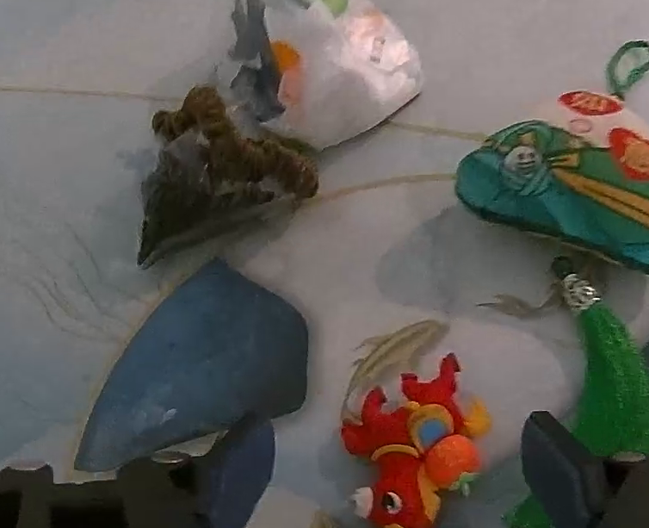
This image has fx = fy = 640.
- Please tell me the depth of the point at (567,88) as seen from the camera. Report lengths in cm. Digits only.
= 27.0
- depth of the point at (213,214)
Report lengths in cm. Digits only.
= 23.4
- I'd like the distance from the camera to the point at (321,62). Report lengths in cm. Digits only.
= 24.3
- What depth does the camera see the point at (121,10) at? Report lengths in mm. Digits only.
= 391
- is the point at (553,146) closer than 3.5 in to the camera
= No
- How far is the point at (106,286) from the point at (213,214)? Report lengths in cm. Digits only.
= 5.5
